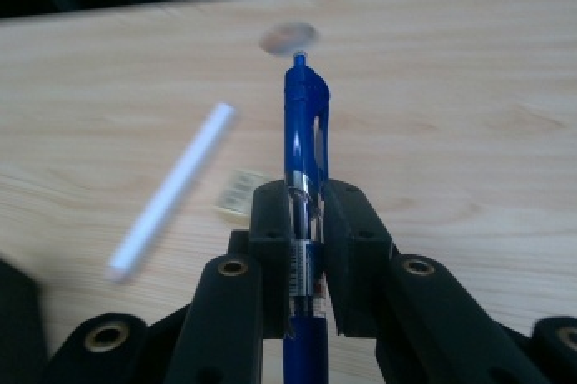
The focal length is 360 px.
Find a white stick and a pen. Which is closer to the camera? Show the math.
White stick: at (172, 190), depth ≈ 23.4 cm
Pen: at (306, 103), depth ≈ 10.7 cm
Compare the depths: 10.7 < 23.4
Closer: pen
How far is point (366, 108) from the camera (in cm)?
24.9
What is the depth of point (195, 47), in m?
0.35
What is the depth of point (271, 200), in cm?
9.3
